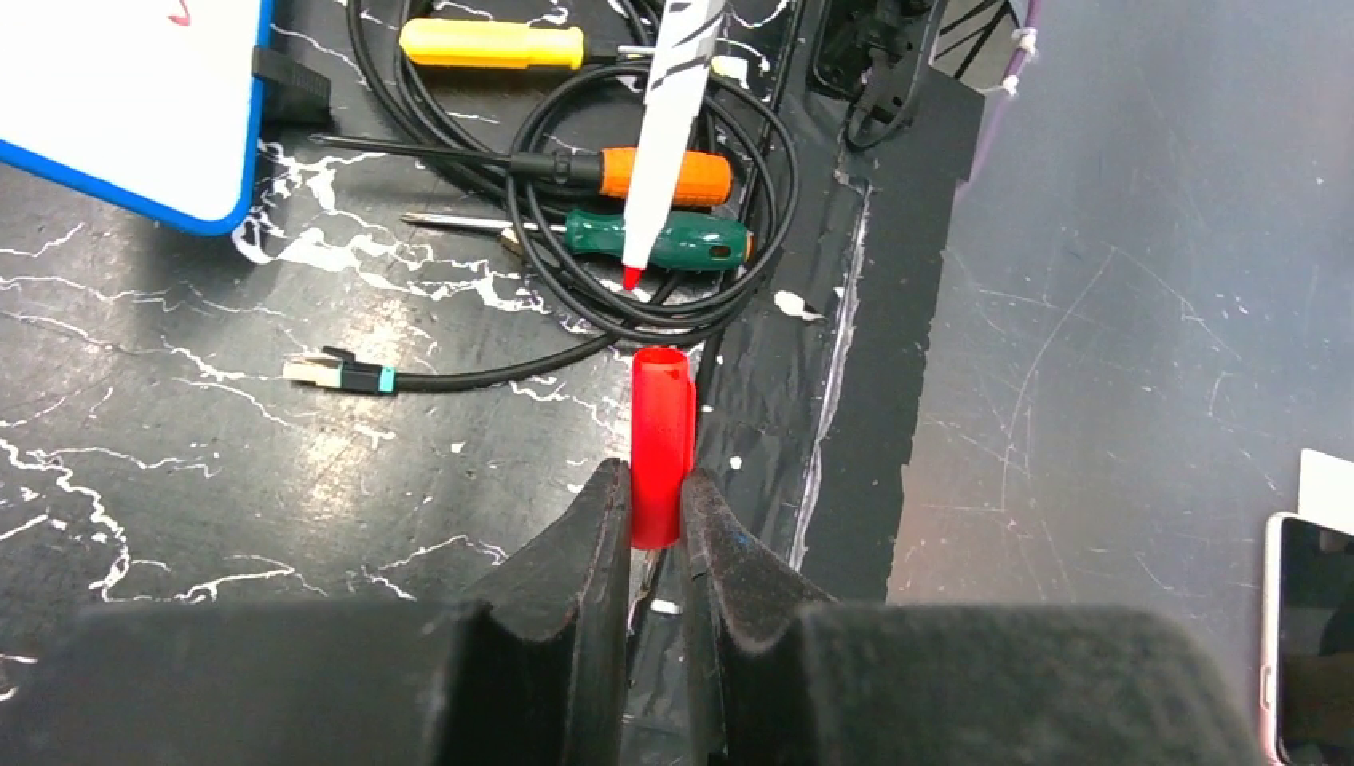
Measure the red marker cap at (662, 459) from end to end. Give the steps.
True span ≈ 4.1 cm
Opposite edges: (661, 547), (665, 349)
Span in pixels = √((665 - 661)² + (547 - 349)²) = 198 px
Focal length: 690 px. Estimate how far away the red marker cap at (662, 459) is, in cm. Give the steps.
Depth = focal length × true span / span in pixels = 690 × 4.1 / 198 = 14.3 cm
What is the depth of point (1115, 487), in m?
0.407
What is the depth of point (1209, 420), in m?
0.439
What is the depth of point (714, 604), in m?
0.074
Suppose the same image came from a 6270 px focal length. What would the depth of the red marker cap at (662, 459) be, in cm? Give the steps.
Depth = focal length × true span / span in pixels = 6270 × 4.1 / 198 = 129.8 cm
